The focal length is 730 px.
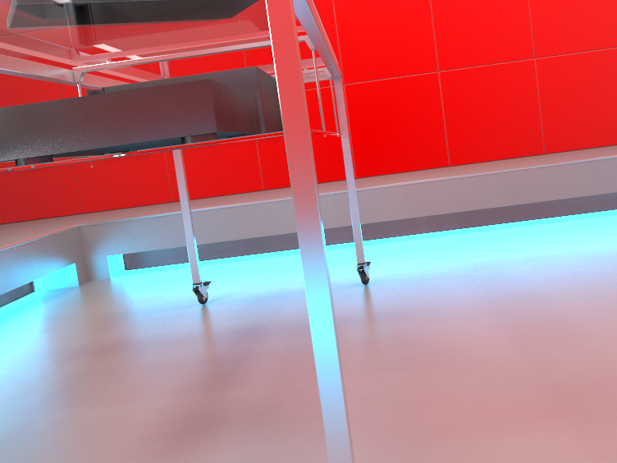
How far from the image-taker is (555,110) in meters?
3.72

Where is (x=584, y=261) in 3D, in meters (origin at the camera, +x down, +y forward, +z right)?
(0.09, 2.20, 0.84)

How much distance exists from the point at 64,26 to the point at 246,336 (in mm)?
981

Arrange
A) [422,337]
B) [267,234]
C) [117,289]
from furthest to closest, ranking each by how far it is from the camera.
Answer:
[267,234] > [117,289] > [422,337]

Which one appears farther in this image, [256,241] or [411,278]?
[256,241]

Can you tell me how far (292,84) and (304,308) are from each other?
4.70ft

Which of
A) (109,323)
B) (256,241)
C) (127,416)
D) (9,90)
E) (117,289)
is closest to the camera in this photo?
(127,416)

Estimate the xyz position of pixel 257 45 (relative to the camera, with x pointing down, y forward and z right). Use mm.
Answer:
(-376, 1465, -104)

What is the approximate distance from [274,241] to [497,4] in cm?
169

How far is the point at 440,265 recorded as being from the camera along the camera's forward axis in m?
2.45

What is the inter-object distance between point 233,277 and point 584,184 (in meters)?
1.49

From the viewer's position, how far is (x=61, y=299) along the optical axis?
284cm

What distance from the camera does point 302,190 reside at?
2.37 ft

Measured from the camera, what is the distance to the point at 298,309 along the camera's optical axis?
210 cm

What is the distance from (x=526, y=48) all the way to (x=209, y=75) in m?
2.62

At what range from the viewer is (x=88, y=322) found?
7.66 ft

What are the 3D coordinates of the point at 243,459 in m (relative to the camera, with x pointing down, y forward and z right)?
(0.35, 1.13, -0.10)

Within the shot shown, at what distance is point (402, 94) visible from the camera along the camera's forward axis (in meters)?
3.78

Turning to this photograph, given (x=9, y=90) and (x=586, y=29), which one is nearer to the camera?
(x=586, y=29)

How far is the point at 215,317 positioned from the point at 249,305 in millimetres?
132

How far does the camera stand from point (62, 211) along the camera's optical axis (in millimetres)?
4006

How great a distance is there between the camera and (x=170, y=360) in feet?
5.73

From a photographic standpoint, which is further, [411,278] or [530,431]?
[411,278]
